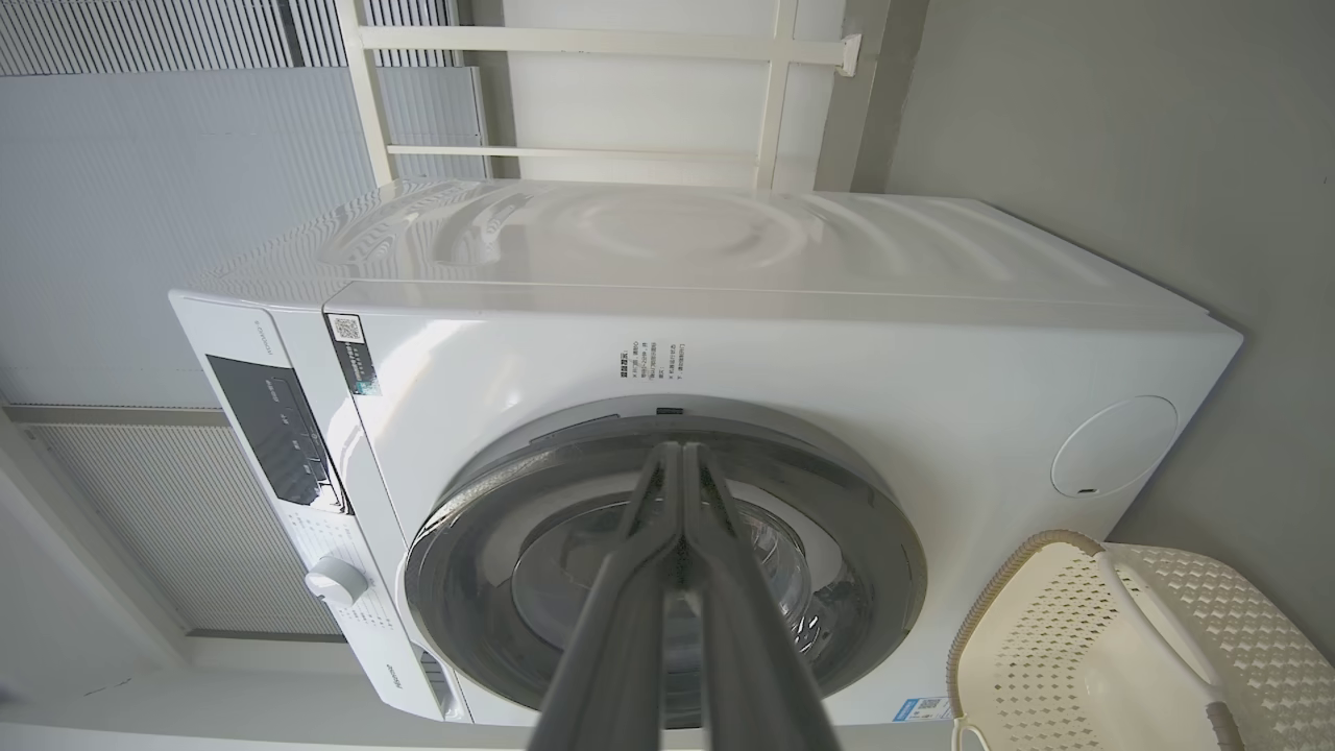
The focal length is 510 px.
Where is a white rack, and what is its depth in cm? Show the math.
Pixel: (780, 50)
Opposite edges: (355, 94), (784, 94)
Size in the image = 784 - 355 = 429 px
Physical size ≈ 76.8 cm
Depth = focal length * physical size / size in the image = 510 * 76.8 / 429 = 91.3 cm
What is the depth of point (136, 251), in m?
1.114
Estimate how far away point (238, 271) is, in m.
0.370
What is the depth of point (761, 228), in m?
0.499
